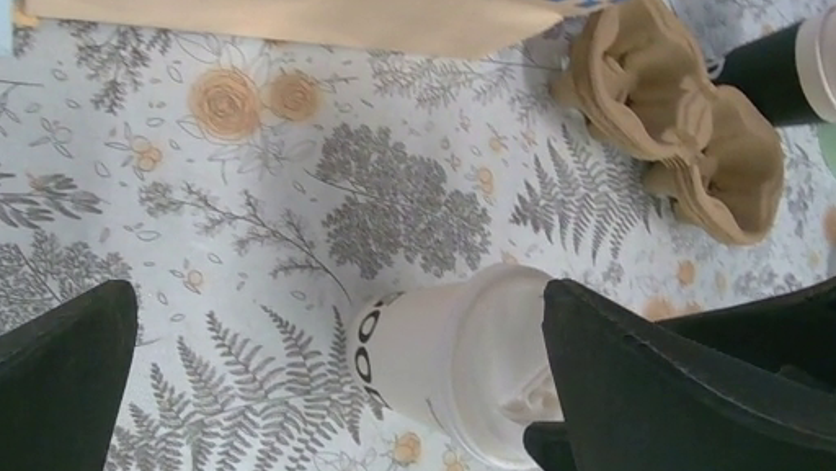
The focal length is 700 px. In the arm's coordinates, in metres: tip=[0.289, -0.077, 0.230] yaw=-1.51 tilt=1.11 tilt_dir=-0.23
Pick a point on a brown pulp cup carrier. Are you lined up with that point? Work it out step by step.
Brown pulp cup carrier: pixel (683, 123)
Going straight down, the gripper lands at: (120, 295)
Offset right in the image ≈ 0.356 m
Offset up in the image ≈ 0.119 m
Image right, in the arm's axes = (cos(yaw), sin(yaw)) = (cos(-1.51), sin(-1.51)) = (0.061, -0.998)
Image up, in the arm's axes = (-sin(yaw), cos(yaw)) = (0.998, 0.061)
Move = offset right × image right + offset up × image up = 0.356 × (0.061, -0.998) + 0.119 × (0.998, 0.061) = (0.140, -0.348) m
Target = tip + move = (0.289, -0.077) + (0.140, -0.348) = (0.429, -0.425) m
Distance to move = √(0.140² + (-0.348)²) = 0.375 m
Lined up (within 0.02 m)? 0.375 ≥ 0.02, so no
